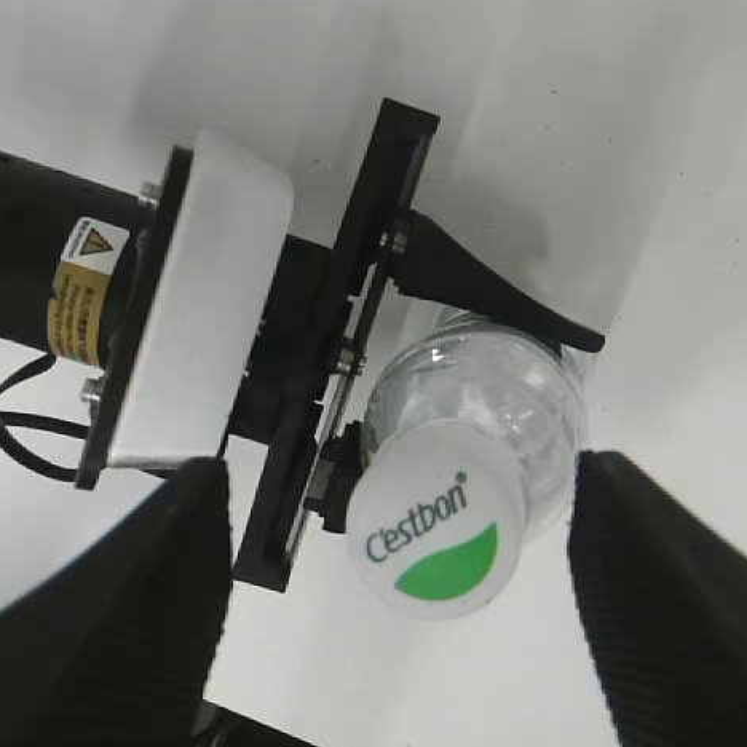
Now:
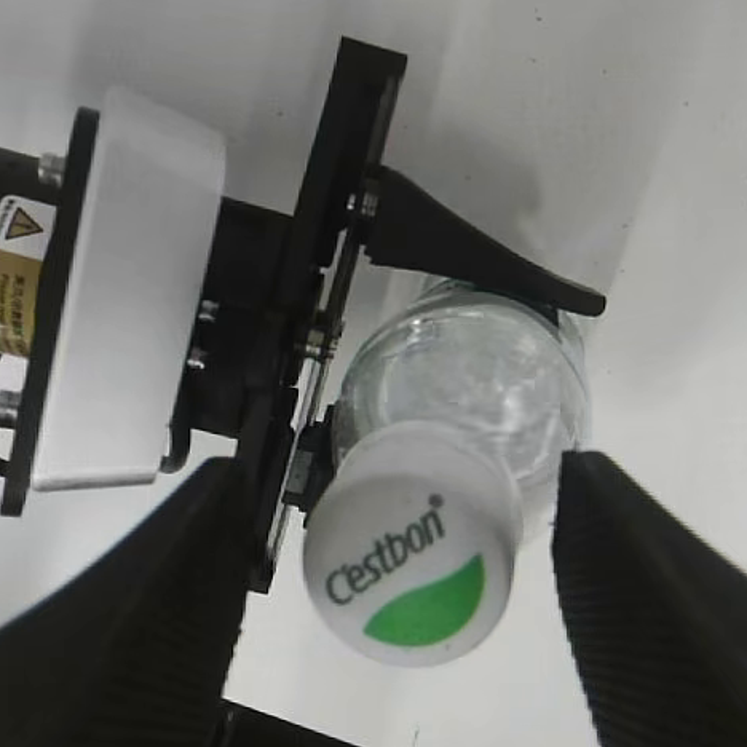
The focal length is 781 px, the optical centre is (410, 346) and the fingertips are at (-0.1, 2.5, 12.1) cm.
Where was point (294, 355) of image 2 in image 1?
[327, 370]
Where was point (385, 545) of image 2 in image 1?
[417, 512]
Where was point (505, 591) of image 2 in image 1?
[514, 558]
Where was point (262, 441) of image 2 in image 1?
[291, 448]
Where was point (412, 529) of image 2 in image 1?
[440, 500]
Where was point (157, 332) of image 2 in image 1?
[226, 336]
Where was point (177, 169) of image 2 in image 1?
[255, 202]
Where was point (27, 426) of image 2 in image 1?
[108, 410]
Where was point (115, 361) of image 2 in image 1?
[190, 359]
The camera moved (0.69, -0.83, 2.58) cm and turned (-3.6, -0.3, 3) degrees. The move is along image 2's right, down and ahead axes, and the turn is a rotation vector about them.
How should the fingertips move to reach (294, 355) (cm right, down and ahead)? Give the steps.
Match in image 1: (327, 370)
Lens distortion: small
Without the rotation = (327, 370) rotated by (3.6, 0.3, -3) degrees = (331, 325)
Shift in x = 331 - 294 = 37 px
Pixels from centre = 331 - 410 = -79 px
Depth = (focal length × move right - pixels from centre × move ahead) / shift = (781 × 0.69 - (-79) × 2.58) / 37 = (538.89 - (-203.82)) / 37 = 742.71 / 37 = 20.1 cm
Right of the camera = (x - centre x) × depth / focal length = (294 - 410) × 20.1 / 781 = -3.0 cm
Down from the camera = (y - centre y) × depth / focal length = (355 - 346) × 20.1 / 781 = 0.2 cm
Offset = (right, down, depth) - fingertips = (-3.0, 0.2, 20.1) - (-0.1, 2.5, 12.1) = (-2.9, -2.3, 8.0) cm
Would closing now pinch that exact spot? no
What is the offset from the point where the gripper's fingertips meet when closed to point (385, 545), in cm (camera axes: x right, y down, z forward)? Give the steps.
Match in image 1: (417, 512)
Lens distortion: small
Without the rotation = (417, 512) rotated by (3.6, 0.3, -3) degrees = (428, 461)
Shift in y = 461 - 545 = -84 px
Pixels from centre = 461 - 346 = 115 px
Depth = (focal length × move down - pixels from centre × move ahead) / shift = (781 × (-0.83) - 115 × 2.58) / (-84) = (-648.23 - 296.7) / (-84) = -944.93 / (-84) = 11.2 cm
Right of the camera = (x - centre x) × depth / focal length = (385 - 410) × 11.2 / 781 = -0.4 cm
Down from the camera = (y - centre y) × depth / focal length = (545 - 346) × 11.2 / 781 = 2.9 cm
Offset = (right, down, depth) - fingertips = (-0.4, 2.9, 11.2) - (-0.1, 2.5, 12.1) = (-0.3, 0.4, -0.9) cm
Would closing now pinch that exact spot? yes
